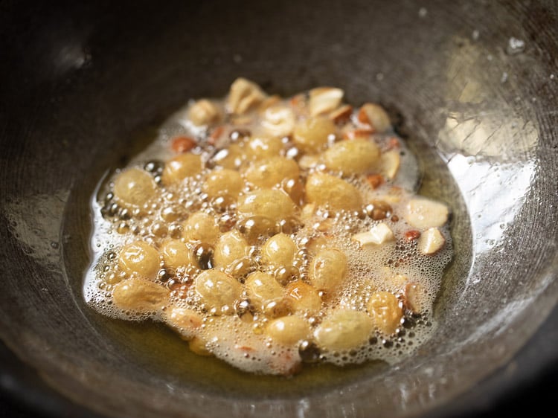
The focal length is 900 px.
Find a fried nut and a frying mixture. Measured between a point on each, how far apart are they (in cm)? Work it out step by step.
Fried nut: at (374, 236), depth ≈ 24.5 cm
Frying mixture: at (271, 233), depth ≈ 24.7 cm
Offset in the image plane ≈ 2.8 cm
Depth offset = 24.7 − 24.5 = 0.2 cm
Distance = √(offset in the image plane² + depth offset²) = √(2.8² + 0.2²) = 2.8 cm
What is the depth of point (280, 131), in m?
0.28
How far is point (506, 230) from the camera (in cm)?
24.2
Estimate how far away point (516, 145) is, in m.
0.25
